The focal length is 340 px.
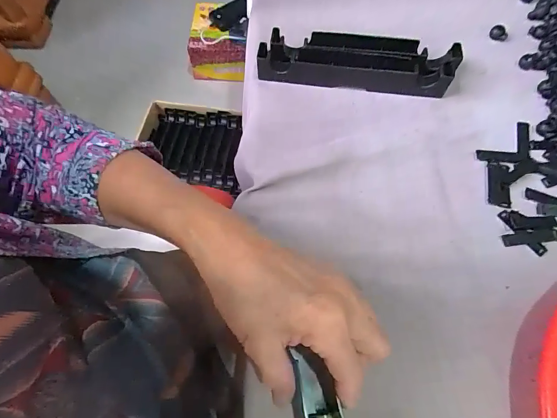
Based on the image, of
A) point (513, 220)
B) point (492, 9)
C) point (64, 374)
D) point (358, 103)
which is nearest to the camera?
point (64, 374)

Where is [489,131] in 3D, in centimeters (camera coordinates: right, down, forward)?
(20.9, -7.6, 33.3)

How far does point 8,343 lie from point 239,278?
12.2cm

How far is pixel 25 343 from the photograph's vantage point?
18.3cm

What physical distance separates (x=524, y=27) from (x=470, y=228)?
0.29m

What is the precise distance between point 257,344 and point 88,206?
16.6 cm

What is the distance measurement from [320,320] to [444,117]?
10.14 inches

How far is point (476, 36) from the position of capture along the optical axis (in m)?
0.40

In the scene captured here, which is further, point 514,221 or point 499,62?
point 499,62

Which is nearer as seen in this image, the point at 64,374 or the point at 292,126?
the point at 64,374

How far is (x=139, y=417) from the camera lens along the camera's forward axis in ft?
0.75

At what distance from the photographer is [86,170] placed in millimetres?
250

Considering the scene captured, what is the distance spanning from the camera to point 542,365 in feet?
0.80

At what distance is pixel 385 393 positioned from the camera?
0.24m

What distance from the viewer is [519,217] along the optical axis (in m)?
0.30

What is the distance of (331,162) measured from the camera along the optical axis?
0.31 metres

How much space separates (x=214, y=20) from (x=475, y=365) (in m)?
1.07

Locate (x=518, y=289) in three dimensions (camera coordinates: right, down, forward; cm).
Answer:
(19.1, 6.4, 26.9)

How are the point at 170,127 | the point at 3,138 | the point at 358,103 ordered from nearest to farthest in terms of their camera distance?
the point at 3,138 < the point at 358,103 < the point at 170,127

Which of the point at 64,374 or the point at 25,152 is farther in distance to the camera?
the point at 25,152

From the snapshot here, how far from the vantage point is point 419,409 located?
23.5 centimetres

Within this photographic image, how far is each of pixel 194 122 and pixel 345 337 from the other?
0.70 metres

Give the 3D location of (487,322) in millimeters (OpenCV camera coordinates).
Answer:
(161, 87, 260)
